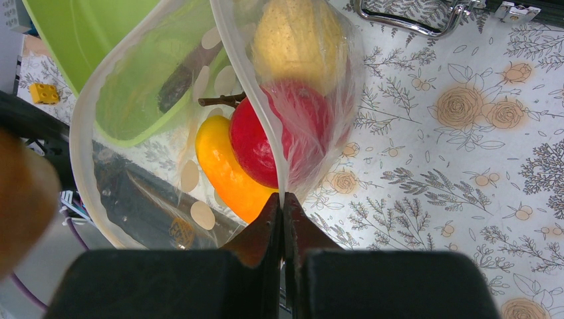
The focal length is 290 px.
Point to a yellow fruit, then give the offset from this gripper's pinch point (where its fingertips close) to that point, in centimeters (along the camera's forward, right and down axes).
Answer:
(300, 36), offset (3.0, 1.1, -9.7)

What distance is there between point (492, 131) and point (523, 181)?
55 mm

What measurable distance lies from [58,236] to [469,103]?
71.2 cm

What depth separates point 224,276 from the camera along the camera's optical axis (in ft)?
0.107

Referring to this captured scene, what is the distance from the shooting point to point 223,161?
233 mm

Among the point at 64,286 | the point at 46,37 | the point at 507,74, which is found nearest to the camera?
the point at 64,286

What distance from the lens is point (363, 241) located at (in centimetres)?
33.7

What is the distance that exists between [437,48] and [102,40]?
484 mm

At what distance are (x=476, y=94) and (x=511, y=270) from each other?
0.591 feet

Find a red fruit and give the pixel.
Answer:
(282, 133)

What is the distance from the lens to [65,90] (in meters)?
0.511

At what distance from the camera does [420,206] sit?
12.24 inches

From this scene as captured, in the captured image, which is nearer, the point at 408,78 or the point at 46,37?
the point at 408,78

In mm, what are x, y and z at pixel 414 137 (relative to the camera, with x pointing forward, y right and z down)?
(307, 138, -27)

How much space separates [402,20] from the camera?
11.67 inches

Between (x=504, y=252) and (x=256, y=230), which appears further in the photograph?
(x=504, y=252)

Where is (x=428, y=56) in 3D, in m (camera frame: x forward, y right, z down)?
(0.295, 0.149, -0.110)

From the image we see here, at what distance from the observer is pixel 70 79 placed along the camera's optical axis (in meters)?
0.384

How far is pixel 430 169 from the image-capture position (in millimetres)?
304
